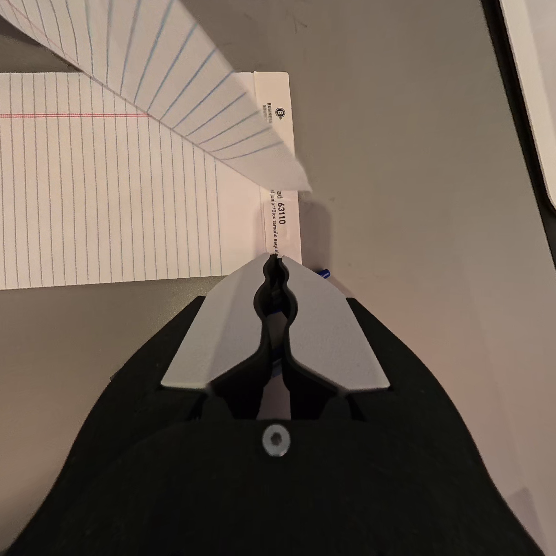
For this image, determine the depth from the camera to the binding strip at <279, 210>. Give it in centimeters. The range from the camera to the binding strip at <279, 210> is 15.0 cm.
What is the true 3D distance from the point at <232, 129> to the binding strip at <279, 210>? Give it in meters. The distance separating the point at <232, 129> and the binding strip at <279, 210> is roughly 0.053 m.
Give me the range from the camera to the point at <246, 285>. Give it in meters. The distance between the lens and the point at <246, 285> is 0.100 m.
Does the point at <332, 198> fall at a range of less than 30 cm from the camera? Yes
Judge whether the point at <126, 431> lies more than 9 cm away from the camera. No
